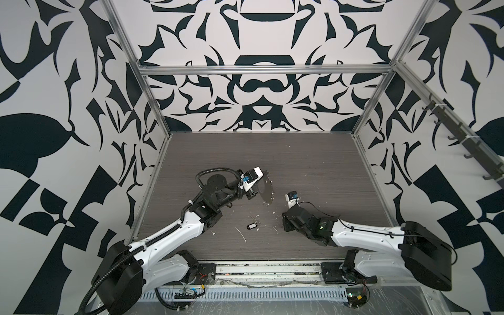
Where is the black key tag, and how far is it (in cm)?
(251, 226), 87.5 cm
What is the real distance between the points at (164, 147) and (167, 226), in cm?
82.5
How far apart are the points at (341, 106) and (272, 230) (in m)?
0.796
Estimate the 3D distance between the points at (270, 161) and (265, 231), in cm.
39.3
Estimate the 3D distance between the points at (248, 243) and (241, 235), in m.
0.045
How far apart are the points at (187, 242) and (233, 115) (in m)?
0.803
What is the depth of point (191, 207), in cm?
58.4
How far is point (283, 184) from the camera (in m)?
1.016
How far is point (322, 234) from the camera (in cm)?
60.2
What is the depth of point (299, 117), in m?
1.210
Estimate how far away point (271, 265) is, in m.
0.786
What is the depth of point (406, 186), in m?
0.876
